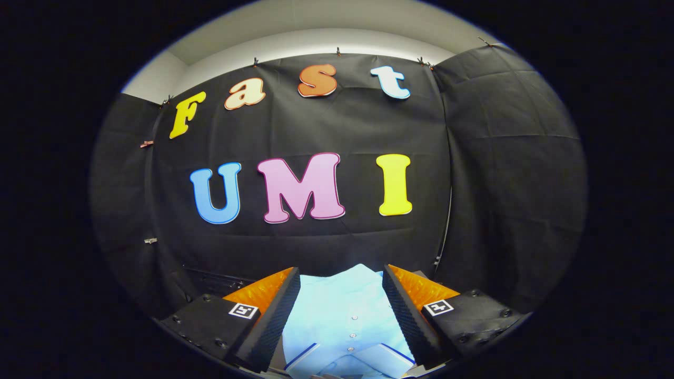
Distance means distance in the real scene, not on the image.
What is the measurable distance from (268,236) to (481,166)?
1018 millimetres

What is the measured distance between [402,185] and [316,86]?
67.1 centimetres

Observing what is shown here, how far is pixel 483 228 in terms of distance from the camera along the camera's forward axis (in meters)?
0.564

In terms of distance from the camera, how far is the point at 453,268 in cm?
66.2

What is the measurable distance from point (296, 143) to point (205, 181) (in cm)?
50.6

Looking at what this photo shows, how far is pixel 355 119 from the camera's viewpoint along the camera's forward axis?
0.682 m

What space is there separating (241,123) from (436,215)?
3.437 feet

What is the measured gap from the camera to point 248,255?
2.225 feet

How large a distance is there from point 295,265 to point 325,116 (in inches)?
30.08

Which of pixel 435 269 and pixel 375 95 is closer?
pixel 375 95

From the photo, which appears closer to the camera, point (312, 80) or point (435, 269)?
point (312, 80)

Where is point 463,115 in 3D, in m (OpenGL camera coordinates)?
(0.618, 0.473, -0.615)

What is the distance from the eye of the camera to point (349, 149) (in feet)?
2.255

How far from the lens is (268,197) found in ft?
2.215

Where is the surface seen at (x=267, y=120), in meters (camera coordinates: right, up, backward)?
(-0.335, 0.396, -0.657)

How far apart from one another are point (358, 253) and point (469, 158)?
72.8 cm

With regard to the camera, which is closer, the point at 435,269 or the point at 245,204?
the point at 245,204

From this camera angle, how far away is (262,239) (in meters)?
0.681

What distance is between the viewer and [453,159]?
2.328ft

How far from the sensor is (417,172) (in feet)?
2.328

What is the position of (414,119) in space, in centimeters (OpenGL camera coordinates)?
(34.9, 42.8, -69.9)
